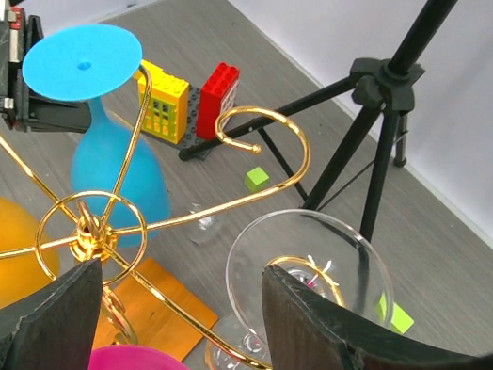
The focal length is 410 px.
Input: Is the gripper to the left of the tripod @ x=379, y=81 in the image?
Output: Yes
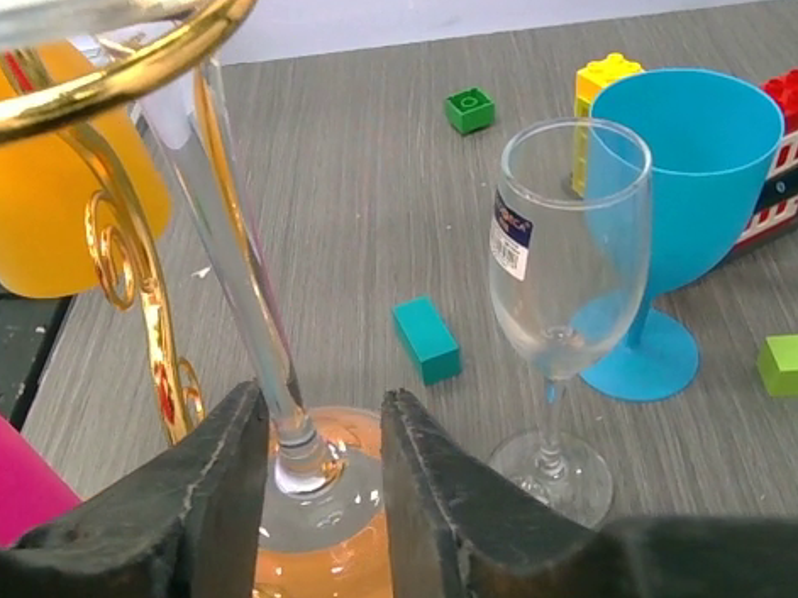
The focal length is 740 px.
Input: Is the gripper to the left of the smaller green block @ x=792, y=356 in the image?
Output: Yes
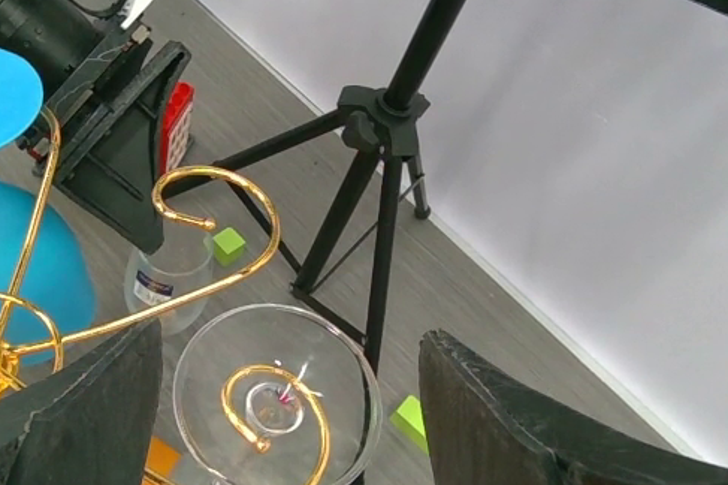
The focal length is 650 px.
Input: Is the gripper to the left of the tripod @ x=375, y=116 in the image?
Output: Yes
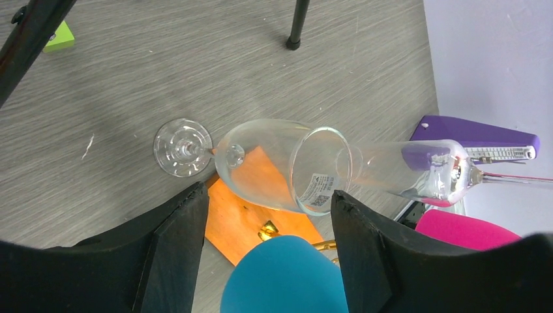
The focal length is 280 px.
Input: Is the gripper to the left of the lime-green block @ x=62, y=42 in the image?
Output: No
